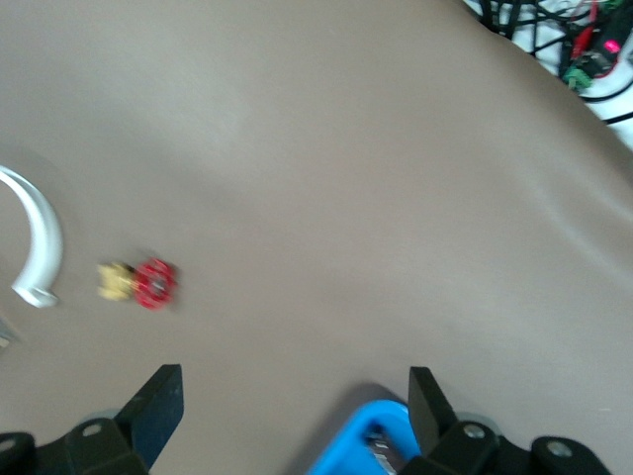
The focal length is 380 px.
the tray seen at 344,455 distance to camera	445 mm
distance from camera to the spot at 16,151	411 mm
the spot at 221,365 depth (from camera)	435 mm
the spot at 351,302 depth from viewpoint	432 mm
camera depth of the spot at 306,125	414 mm
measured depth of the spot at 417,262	430 mm
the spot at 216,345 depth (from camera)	433 mm
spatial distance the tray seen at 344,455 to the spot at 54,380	344 mm
